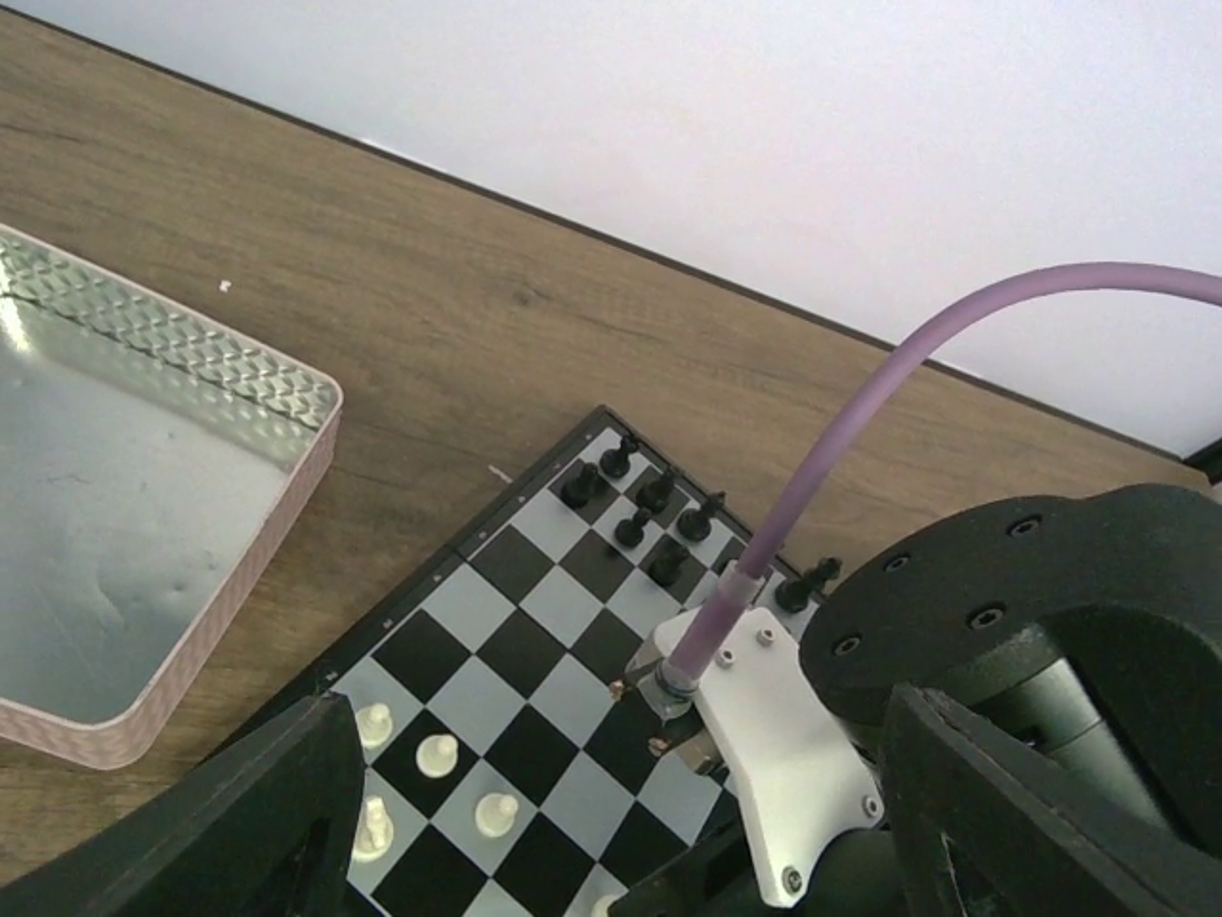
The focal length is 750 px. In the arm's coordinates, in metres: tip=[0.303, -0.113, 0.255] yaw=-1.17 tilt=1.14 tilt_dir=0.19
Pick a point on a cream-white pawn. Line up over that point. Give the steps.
Cream-white pawn: at (375, 830)
Where the gripper would land: below the picture
Gap right in the picture ≈ -0.002 m
Gap up in the picture ≈ 0.033 m
Picture right, in the arm's axes = (cos(yaw), sin(yaw)) = (cos(-1.17), sin(-1.17)) = (0.390, -0.921)
Picture up, in the arm's axes = (-sin(yaw), cos(yaw)) = (0.921, 0.390)
Move = gap right × picture right + gap up × picture up = -0.002 × (0.390, -0.921) + 0.033 × (0.921, 0.390) = (0.030, 0.015) m
New position = tip + move = (0.303, -0.113) + (0.030, 0.015) = (0.333, -0.098) m
Distance to move = √(0.030² + 0.015²) = 0.034 m
Lined up to begin with (within 0.02 m)? 0.034 ≥ 0.02, so no
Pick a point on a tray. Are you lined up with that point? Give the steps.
Tray: at (167, 444)
Where the gripper would land: below the picture
Gap right in the picture ≈ -0.124 m
Gap up in the picture ≈ 0.188 m
Picture right, in the arm's axes = (cos(yaw), sin(yaw)) = (cos(-1.17), sin(-1.17)) = (0.390, -0.921)
Picture up, in the arm's axes = (-sin(yaw), cos(yaw)) = (0.921, 0.390)
Move = gap right × picture right + gap up × picture up = -0.124 × (0.390, -0.921) + 0.188 × (0.921, 0.390) = (0.125, 0.188) m
New position = tip + move = (0.303, -0.113) + (0.125, 0.188) = (0.428, 0.075) m
Distance to move = √(0.125² + 0.188²) = 0.226 m
Lined up (within 0.02 m)? 0.226 ≥ 0.02, so no
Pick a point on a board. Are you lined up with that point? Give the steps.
Board: at (499, 648)
Where the gripper would land: below the picture
Gap right in the picture ≈ 0.039 m
Gap up in the picture ≈ 0.112 m
Picture right, in the arm's axes = (cos(yaw), sin(yaw)) = (cos(-1.17), sin(-1.17)) = (0.390, -0.921)
Picture up, in the arm's axes = (-sin(yaw), cos(yaw)) = (0.921, 0.390)
Move = gap right × picture right + gap up × picture up = 0.039 × (0.390, -0.921) + 0.112 × (0.921, 0.390) = (0.118, 0.008) m
New position = tip + move = (0.303, -0.113) + (0.118, 0.008) = (0.421, -0.105) m
Distance to move = √(0.118² + 0.008²) = 0.118 m
Lined up (within 0.02 m)? 0.118 ≥ 0.02, so no
